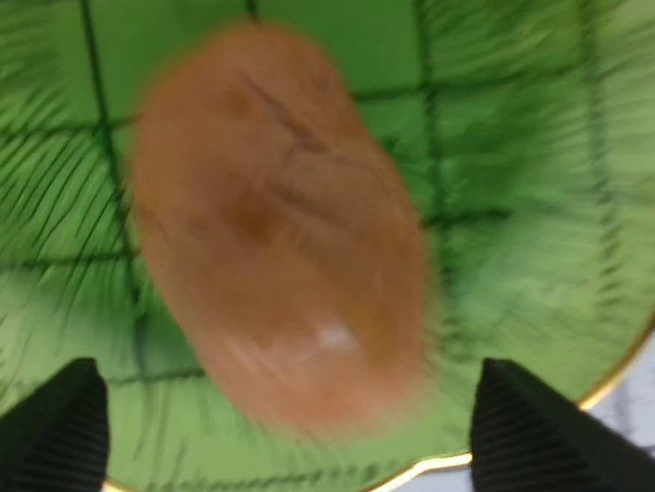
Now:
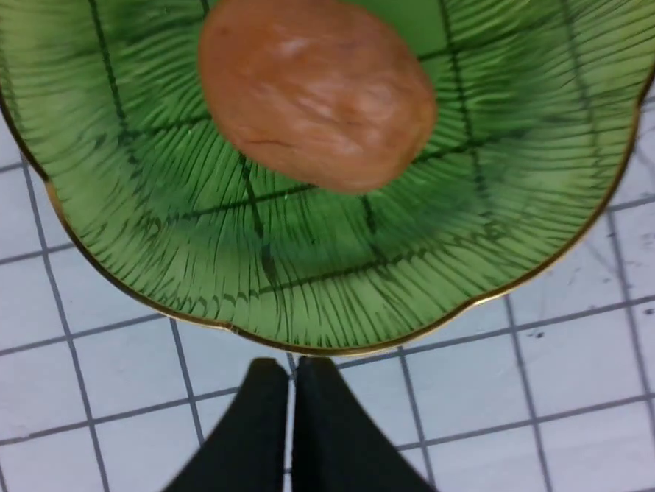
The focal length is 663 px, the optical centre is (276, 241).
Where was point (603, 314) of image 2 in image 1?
hidden
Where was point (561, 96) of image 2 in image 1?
[571, 177]
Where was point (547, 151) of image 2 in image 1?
[539, 251]
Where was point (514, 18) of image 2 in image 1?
[525, 54]
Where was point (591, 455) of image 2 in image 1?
out of view
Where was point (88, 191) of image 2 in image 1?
out of view
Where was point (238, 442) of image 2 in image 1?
on the gripper
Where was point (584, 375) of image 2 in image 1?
out of view
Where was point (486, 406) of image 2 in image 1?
out of view
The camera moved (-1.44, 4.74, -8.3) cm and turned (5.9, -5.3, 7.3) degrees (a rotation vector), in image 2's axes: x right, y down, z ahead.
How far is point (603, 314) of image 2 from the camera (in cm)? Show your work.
Same point in image 1: hidden, so can't triangulate
Depth by eye ≈ 28.0 cm
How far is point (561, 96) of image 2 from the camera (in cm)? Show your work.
Same point in image 1: (571, 177)
Lens distortion: small
Without the rotation = (571, 177) rotated by (-5.9, 5.3, -7.3) degrees = (638, 202)
Parallax in y = 202 − 96 = 106 px
Pixels from centre = 202 − 241 = -39 px
Depth = (focal length × move down − pixels from centre × move ahead) / parallax = (663 × 4.74 − (-39) × (-8.3)) / 106 = (3142.62 − 323.7) / 106 = 2818.92 / 106 = 26.6 cm
